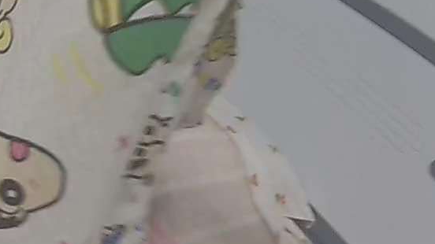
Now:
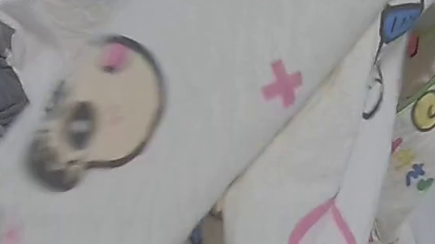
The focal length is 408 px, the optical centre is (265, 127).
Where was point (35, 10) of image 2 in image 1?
out of view
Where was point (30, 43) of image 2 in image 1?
out of view
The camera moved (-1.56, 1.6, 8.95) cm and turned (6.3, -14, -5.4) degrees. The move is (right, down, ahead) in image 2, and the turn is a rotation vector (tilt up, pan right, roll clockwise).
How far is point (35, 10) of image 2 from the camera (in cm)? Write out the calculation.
In image 1: out of view, so can't triangulate
Depth ≈ 46.7 cm
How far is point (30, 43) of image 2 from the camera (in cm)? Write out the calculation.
In image 1: out of view, so can't triangulate
Depth ≈ 48.0 cm
